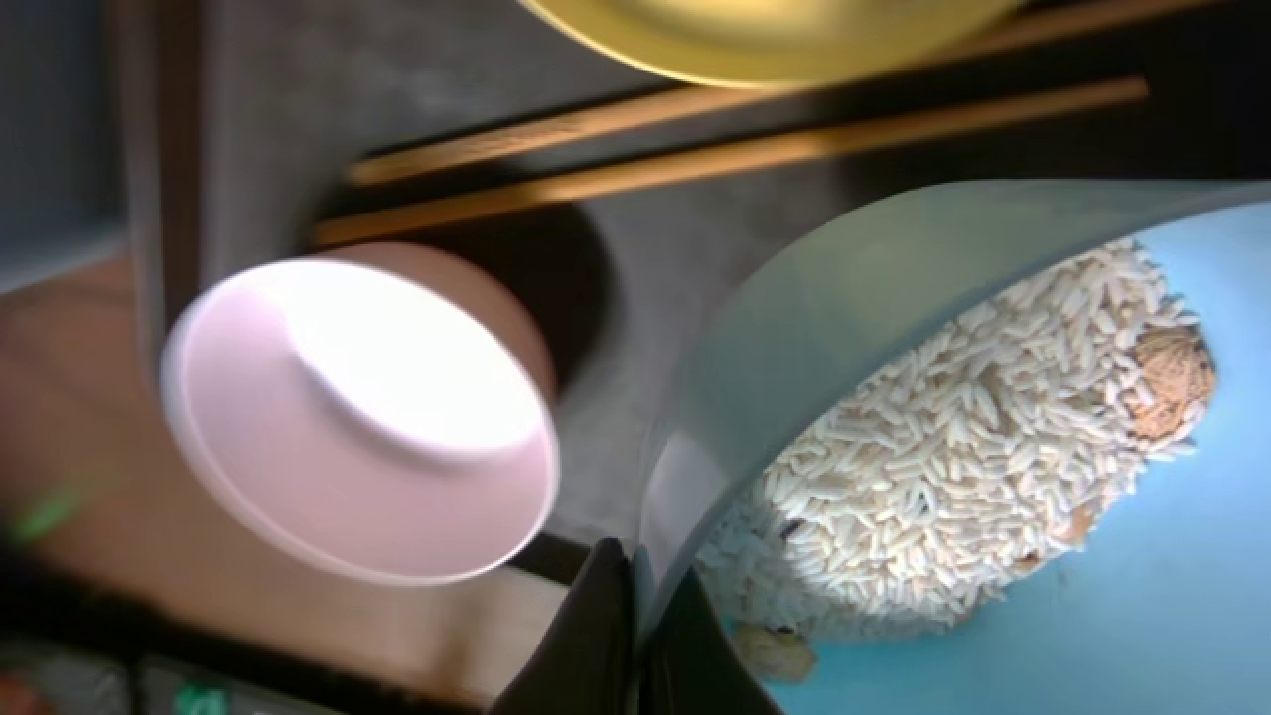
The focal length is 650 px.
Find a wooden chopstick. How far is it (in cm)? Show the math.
Location: (779, 149)
Edge pixels: (316, 232), (1146, 85)
Size in pixels = √((1146 - 316)² + (232 - 85)²) = 843 px
True size ≈ 24.4 cm
Distance = focal length · true size / size in pixels = 650 · 24.4 / 843 = 18.8 cm
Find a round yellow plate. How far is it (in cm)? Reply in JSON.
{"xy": [729, 42], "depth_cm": 16.7}
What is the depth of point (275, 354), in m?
0.22
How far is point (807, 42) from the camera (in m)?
0.17
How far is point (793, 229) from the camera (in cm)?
19.5
